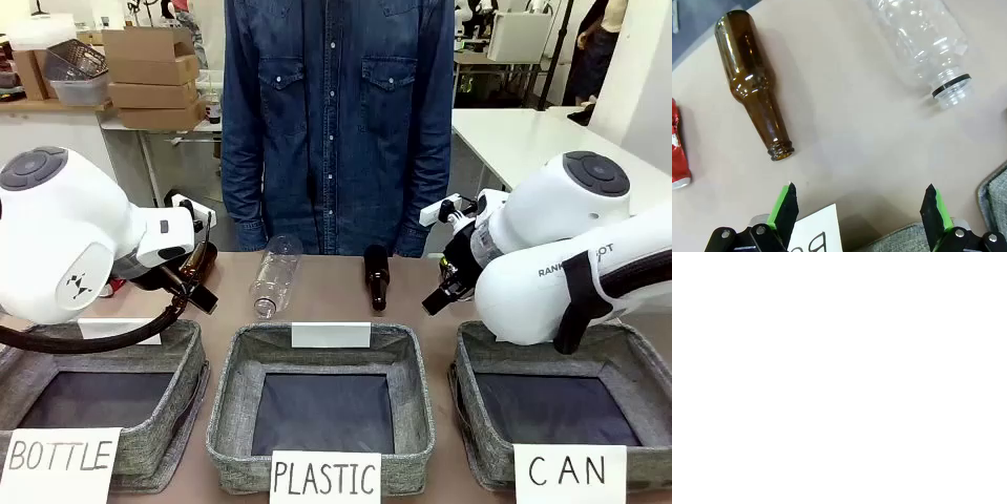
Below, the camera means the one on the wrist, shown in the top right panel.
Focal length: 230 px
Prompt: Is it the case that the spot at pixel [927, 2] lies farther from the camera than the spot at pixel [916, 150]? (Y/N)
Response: N

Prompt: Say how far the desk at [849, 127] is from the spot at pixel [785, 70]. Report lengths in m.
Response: 0.106 meters

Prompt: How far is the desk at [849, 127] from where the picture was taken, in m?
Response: 0.247 meters

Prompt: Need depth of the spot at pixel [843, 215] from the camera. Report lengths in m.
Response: 0.236 meters

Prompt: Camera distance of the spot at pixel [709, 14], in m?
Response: 1.206 meters

